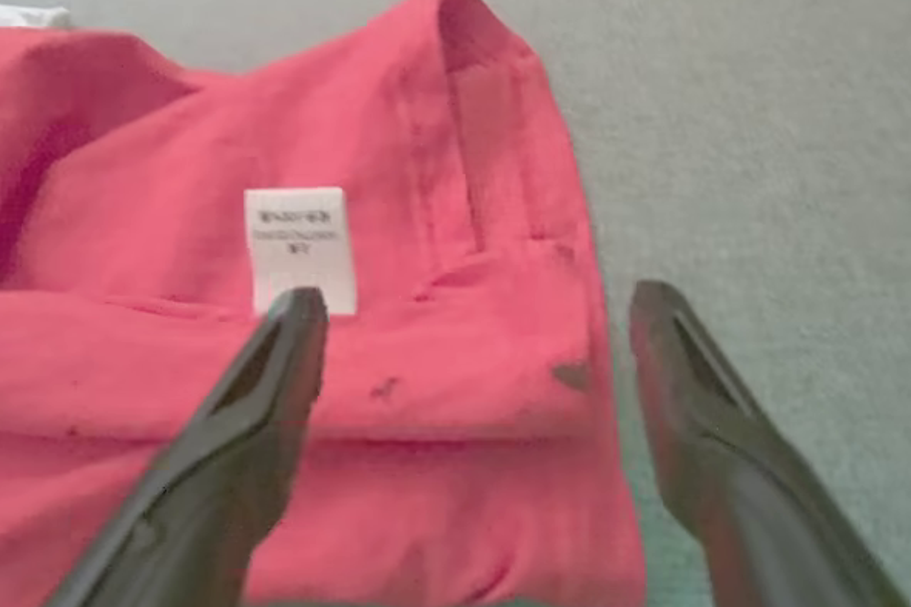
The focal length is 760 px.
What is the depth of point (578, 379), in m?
0.15
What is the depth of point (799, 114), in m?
0.24
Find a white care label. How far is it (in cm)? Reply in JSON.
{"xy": [298, 219], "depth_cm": 18.1}
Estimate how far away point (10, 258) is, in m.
0.23
